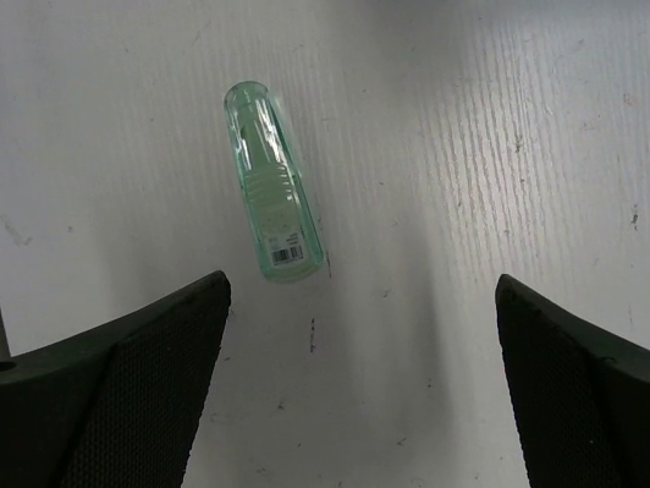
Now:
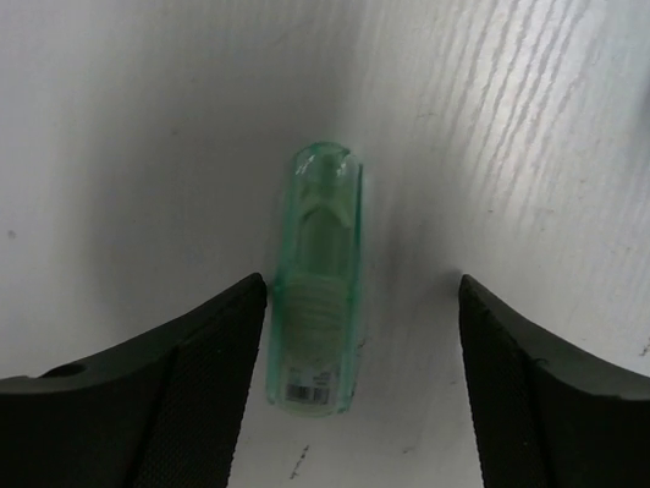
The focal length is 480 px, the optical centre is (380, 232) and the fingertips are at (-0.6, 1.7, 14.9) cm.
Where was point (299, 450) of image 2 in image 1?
[307, 321]
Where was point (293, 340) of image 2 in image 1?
[263, 218]
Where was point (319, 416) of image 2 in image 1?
[305, 276]
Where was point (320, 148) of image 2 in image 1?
[239, 85]
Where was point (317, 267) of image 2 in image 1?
[260, 161]
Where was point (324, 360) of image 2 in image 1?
[289, 224]
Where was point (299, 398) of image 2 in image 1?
[283, 260]
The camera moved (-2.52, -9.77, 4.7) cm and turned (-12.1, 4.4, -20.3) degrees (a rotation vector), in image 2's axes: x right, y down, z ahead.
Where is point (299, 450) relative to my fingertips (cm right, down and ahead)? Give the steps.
Match in image 1: (307, 321)
Lens distortion: small
Without the rotation = (307, 321) rotated by (12.1, -4.4, 20.3) degrees = (262, 184)
Disparity in y = 184 − 450 = -266 px
Pixels from centre = 184 − 232 = -48 px
Depth = (focal length × move down − pixels from centre × move ahead) / disparity = (480 × (-9.77) − (-48) × 4.7) / (-266) = (-4689.6 − (-225.6)) / (-266) = -4464 / (-266) = 16.8 cm
Right of the camera = (x − centre x) × depth / focal length = (299 − 380) × 16.8 / 480 = -2.8 cm
Down from the camera = (y − centre y) × depth / focal length = (450 − 232) × 16.8 / 480 = 7.6 cm
From the fingertips = (right, down, depth) − fingertips = (-2.8, 7.6, 16.8) − (-0.6, 1.7, 14.9) = (-2.2, 5.9, 1.9) cm
Between the fingers? no
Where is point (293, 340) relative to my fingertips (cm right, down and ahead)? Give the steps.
Match in image 1: (263, 218)
Lens distortion: small
Without the rotation = (263, 218) rotated by (12.1, -4.4, 20.3) degrees = (250, 65)
Disparity in y = 65 − 340 = -275 px
Pixels from centre = 65 − 232 = -167 px
Depth = (focal length × move down − pixels from centre × move ahead) / disparity = (480 × (-9.77) − (-167) × 4.7) / (-275) = (-4689.6 − (-784.9)) / (-275) = -3904.7 / (-275) = 14.2 cm
Right of the camera = (x − centre x) × depth / focal length = (293 − 380) × 14.2 / 480 = -2.6 cm
Down from the camera = (y − centre y) × depth / focal length = (340 − 232) × 14.2 / 480 = 3.2 cm
From the fingertips = (right, down, depth) − fingertips = (-2.6, 3.2, 14.2) − (-0.6, 1.7, 14.9) = (-2.0, 1.5, -0.7) cm
Between the fingers? yes
